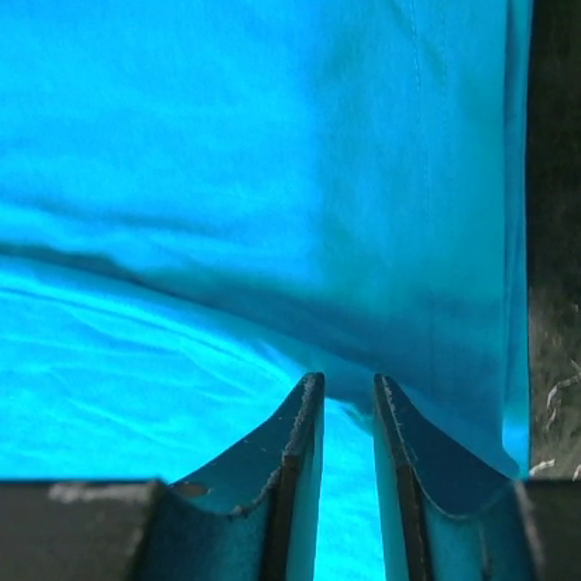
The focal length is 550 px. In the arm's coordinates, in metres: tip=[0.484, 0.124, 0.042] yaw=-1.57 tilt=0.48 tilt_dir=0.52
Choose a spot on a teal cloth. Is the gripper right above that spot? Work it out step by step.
Teal cloth: at (272, 160)
Spot straight below the gripper: (371, 335)
Error right in the picture: about -0.028 m
Error up in the picture: about 0.054 m
Picture right, in the arm's axes = (cos(yaw), sin(yaw)) = (cos(-1.57), sin(-1.57)) = (0.001, -1.000)
Picture up, in the arm's axes = (-sin(yaw), cos(yaw)) = (1.000, 0.001)
Move = error right * picture right + error up * picture up = -0.028 * (0.001, -1.000) + 0.054 * (1.000, 0.001) = (0.054, 0.028) m
New position = tip + move = (0.484, 0.124) + (0.054, 0.028) = (0.538, 0.152) m
Distance to move = sqrt(0.054^2 + 0.028^2) = 0.061 m
Lined up (within 0.02 m)? 0.061 >= 0.02, so no
